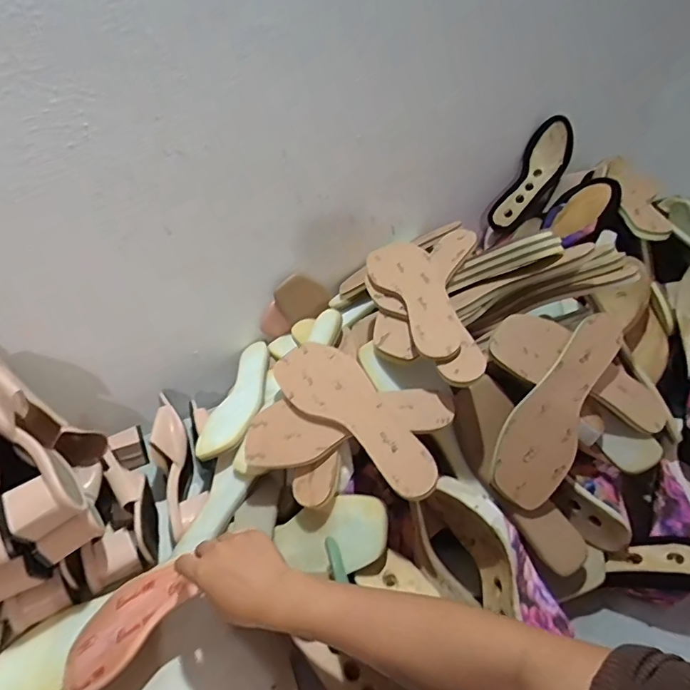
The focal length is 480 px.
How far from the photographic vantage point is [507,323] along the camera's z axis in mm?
568

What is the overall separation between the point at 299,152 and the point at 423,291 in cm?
28.6

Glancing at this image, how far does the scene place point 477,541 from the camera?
549mm

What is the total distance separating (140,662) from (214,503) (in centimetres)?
17.9

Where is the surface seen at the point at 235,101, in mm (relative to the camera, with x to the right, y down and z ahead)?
(-138, -307, 601)

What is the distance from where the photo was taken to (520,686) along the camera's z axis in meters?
0.316

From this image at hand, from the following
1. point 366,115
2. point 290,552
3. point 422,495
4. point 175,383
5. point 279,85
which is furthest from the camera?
point 175,383

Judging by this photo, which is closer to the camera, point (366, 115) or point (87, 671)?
point (87, 671)

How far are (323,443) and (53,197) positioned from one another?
41.5 cm

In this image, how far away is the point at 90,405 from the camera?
0.729 metres

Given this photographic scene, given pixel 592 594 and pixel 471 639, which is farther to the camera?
pixel 592 594

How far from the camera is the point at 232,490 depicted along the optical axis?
603mm

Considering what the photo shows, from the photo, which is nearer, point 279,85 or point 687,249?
point 279,85

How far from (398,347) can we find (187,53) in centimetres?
41.8

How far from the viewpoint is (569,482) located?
0.580m

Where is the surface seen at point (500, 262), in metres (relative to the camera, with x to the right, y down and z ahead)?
(0.203, -0.107, 0.621)

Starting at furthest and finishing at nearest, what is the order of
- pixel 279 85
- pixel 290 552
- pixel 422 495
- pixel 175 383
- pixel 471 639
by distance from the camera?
pixel 175 383, pixel 279 85, pixel 290 552, pixel 422 495, pixel 471 639

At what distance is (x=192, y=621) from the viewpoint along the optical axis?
55.2cm

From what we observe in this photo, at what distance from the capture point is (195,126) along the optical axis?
593 millimetres

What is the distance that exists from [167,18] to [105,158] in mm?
166

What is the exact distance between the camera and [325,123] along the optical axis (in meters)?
0.683

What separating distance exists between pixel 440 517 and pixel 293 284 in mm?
419

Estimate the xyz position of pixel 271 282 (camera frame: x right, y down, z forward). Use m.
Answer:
(-0.117, -0.100, 0.764)
